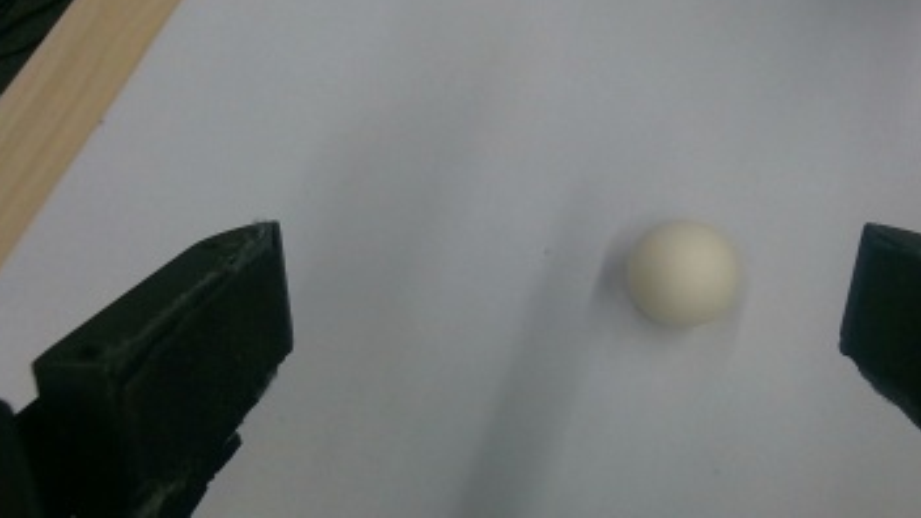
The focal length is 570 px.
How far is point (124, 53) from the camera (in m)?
0.34
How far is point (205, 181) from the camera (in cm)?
28.3
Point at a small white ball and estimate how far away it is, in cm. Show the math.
Location: (684, 262)
Endpoints: (629, 274), (739, 274)
Apparent span = 739 - 629 = 110 px
Real span ~ 3.9 cm
Depth = focal length * real span / apparent span = 570 * 3.9 / 110 = 20.2 cm
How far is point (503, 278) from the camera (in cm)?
24.7
